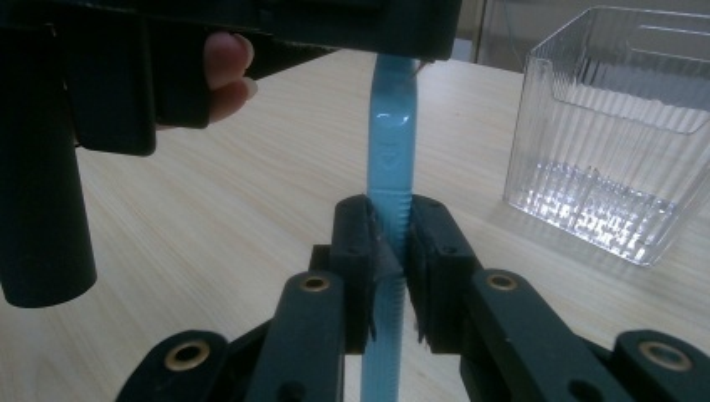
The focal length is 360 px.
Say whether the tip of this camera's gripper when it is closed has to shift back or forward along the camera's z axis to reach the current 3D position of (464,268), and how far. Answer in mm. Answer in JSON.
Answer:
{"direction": "back", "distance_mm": 40}

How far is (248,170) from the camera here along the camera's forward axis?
12.50 inches

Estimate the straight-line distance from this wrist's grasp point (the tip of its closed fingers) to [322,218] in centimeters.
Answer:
15.4

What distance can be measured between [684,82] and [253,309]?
296 mm

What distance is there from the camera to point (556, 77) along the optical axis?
0.24 m

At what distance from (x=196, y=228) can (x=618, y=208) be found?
0.883 feet

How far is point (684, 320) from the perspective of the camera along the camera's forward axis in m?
0.18

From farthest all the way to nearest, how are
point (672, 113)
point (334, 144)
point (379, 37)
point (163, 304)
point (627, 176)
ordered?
point (334, 144) → point (672, 113) → point (163, 304) → point (627, 176) → point (379, 37)

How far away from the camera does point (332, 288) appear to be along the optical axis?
68 mm

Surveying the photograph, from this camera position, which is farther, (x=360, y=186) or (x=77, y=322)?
(x=360, y=186)

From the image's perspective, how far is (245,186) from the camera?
0.979 ft

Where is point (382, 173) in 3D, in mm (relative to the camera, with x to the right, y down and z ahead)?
(7, -6, 82)

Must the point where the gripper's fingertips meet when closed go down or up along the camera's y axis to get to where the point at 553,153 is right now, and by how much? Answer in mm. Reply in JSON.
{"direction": "up", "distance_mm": 38}

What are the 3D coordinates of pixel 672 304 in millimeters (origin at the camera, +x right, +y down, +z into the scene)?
(170, 54, 192)

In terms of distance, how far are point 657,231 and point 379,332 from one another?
0.19 m

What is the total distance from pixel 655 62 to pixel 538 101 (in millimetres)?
94

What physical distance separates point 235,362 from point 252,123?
35.6 cm

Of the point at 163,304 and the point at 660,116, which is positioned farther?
the point at 660,116

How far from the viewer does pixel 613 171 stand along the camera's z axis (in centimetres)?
19.5

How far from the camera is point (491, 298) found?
0.211 ft

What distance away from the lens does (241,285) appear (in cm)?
21.9

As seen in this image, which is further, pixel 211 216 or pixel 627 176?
pixel 211 216

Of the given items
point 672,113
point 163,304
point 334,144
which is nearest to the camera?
point 163,304

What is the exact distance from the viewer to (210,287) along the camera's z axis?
21.9 cm

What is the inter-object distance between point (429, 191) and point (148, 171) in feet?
0.81

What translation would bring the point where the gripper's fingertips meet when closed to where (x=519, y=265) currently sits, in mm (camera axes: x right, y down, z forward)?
(92, 30, 107)

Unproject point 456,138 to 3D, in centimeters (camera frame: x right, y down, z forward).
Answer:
(9.7, -6.0, 34.3)
